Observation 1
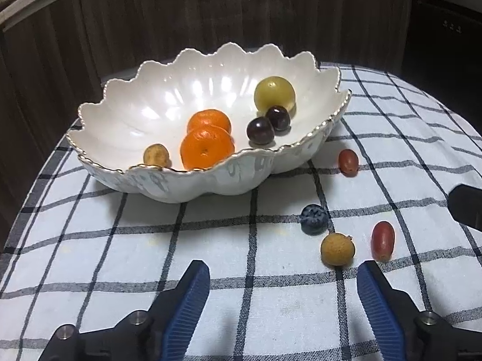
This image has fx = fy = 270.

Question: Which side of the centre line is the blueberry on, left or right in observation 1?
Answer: Right

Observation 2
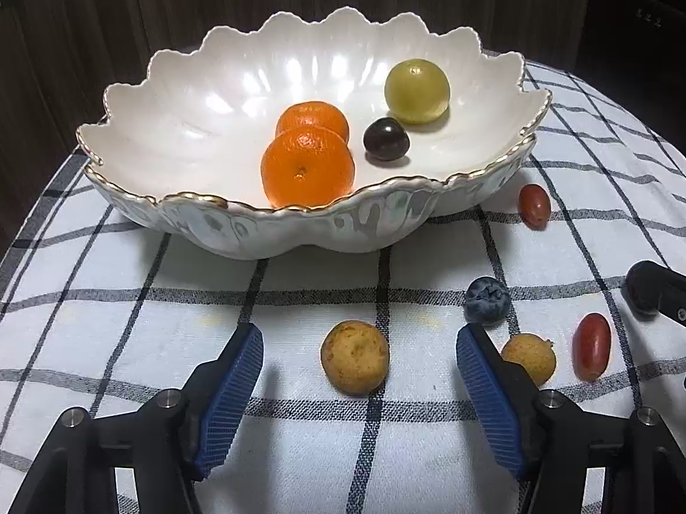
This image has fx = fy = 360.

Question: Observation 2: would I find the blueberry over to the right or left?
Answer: Right

